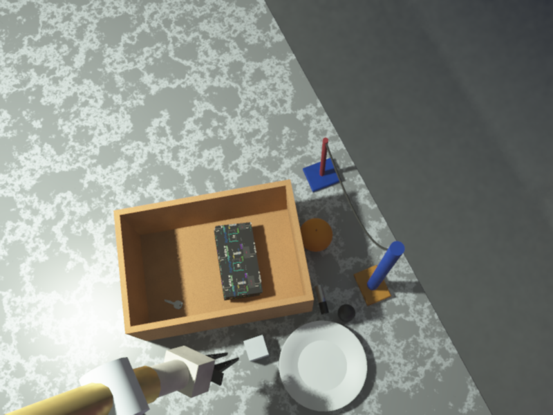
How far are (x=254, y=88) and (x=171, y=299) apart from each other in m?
0.573

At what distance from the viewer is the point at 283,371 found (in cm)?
127.0

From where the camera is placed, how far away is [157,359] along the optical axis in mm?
1308

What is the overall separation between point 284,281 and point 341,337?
179 millimetres

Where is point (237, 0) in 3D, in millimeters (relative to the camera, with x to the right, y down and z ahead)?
(-106, -561, 1588)

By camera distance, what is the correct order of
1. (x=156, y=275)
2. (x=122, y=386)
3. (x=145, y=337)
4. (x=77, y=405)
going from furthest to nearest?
(x=156, y=275) → (x=145, y=337) → (x=122, y=386) → (x=77, y=405)

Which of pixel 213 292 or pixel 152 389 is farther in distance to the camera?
pixel 213 292

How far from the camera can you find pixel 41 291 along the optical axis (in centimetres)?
136.4

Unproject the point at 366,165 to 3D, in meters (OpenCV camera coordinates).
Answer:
(0.356, -0.165, 2.310)

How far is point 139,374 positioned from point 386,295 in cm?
61.1

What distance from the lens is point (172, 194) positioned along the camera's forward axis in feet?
4.677

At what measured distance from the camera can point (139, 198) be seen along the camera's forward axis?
56.13 inches

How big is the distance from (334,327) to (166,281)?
1.311 feet

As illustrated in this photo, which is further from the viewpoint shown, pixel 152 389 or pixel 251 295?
pixel 251 295

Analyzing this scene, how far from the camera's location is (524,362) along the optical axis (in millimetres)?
2065

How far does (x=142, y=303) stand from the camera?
1294 millimetres

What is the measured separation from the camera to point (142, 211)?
1238 mm
